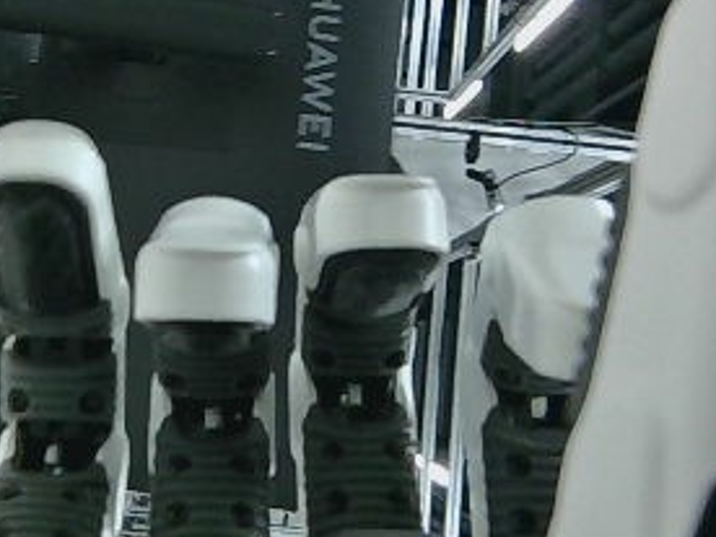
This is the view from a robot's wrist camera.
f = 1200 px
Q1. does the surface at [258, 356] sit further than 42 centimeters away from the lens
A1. No

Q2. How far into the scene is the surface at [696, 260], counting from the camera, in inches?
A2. It's roughly 3.3 inches from the lens.

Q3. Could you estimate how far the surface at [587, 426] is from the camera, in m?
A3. Maybe 0.089 meters.

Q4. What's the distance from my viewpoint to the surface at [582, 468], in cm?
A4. 8.9 centimeters from the camera.

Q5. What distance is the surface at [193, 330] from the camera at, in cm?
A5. It's roughly 18.7 centimeters from the lens.

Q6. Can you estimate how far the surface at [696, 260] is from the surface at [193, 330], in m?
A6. I'd say 0.115 meters.

